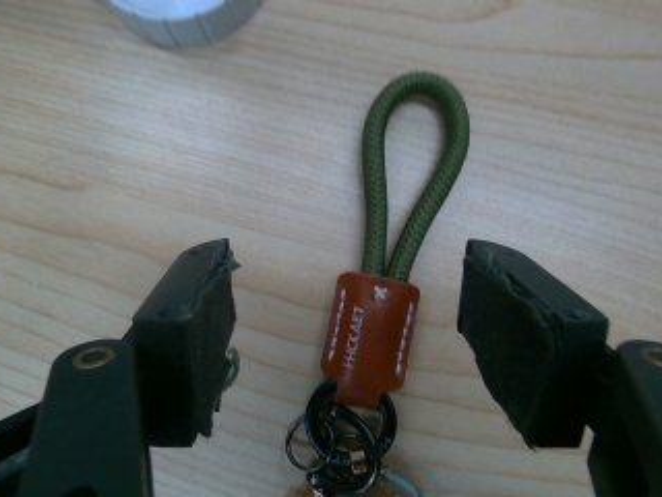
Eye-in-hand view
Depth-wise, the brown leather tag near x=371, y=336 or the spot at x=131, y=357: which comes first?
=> spot at x=131, y=357
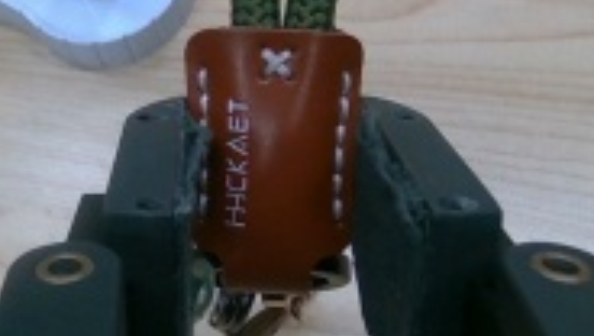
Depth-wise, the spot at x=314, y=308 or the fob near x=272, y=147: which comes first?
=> fob near x=272, y=147
